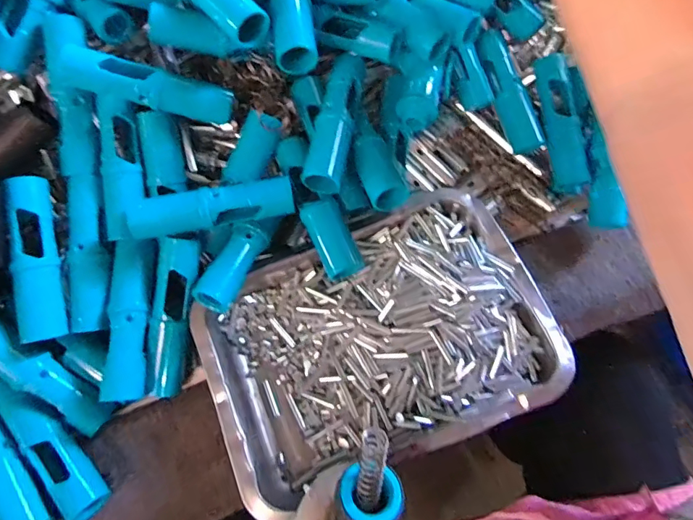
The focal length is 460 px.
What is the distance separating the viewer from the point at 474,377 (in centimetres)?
35.2

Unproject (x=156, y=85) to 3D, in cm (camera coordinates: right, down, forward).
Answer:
(-14.1, -13.0, 33.0)

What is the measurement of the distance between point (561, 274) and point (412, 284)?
0.137 m

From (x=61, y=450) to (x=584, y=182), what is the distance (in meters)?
0.460

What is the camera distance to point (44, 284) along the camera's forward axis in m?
0.340

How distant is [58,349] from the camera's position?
0.356 m

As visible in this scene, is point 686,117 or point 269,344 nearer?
point 686,117

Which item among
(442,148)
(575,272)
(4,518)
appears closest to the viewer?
(4,518)

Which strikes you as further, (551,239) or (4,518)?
(551,239)

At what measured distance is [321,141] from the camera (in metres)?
0.346

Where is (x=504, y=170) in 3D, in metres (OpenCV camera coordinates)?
(0.151, -0.087, 0.435)

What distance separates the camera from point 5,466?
0.337m

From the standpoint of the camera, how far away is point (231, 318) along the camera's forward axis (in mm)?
373

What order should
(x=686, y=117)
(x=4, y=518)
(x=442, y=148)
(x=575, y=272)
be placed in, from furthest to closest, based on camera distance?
(x=442, y=148)
(x=575, y=272)
(x=4, y=518)
(x=686, y=117)

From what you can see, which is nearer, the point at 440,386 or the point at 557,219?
the point at 440,386

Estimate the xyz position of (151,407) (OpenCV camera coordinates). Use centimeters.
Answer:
(-15.3, 11.4, 37.1)

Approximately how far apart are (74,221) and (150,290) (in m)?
0.080

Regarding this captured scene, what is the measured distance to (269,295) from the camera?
0.382 metres

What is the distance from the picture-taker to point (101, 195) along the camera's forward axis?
356 mm

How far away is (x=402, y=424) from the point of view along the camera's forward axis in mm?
347

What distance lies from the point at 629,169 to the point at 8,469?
18.17 inches

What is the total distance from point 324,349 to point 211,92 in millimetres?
220

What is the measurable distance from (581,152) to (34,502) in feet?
1.628
